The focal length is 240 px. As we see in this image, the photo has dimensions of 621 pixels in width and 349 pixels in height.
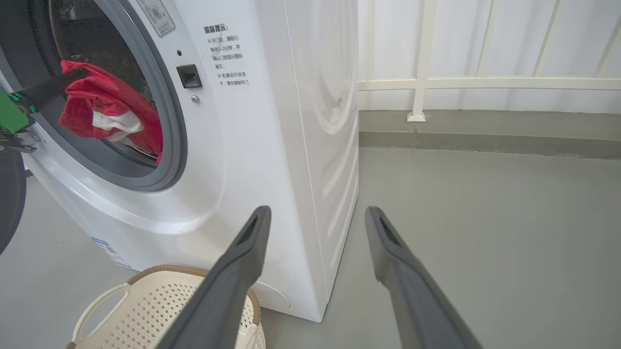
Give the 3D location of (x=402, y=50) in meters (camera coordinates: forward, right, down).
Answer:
(0.839, 0.340, -0.440)

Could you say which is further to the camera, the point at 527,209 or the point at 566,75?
the point at 566,75

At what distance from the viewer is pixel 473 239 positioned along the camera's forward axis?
0.532 m

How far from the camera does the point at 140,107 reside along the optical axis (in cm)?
31.6

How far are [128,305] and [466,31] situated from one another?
1.161 metres

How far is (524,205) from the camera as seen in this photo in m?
0.589

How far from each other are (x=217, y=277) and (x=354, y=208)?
61.7 cm

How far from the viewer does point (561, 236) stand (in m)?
0.499

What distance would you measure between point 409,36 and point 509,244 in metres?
0.708

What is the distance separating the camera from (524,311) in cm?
39.3

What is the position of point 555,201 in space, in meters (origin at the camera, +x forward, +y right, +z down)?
(0.580, 0.637, 0.076)

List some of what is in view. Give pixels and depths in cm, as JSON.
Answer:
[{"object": "grey gasket", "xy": [171, 121], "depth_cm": 26.6}, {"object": "washing machine", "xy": [271, 146], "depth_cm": 21.9}]

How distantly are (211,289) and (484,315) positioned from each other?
525 mm

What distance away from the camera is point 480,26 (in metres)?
0.744

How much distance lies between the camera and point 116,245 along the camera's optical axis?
1.682 feet

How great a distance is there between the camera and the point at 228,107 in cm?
21.0

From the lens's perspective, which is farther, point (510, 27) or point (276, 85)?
point (510, 27)

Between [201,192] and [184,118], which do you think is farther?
[201,192]
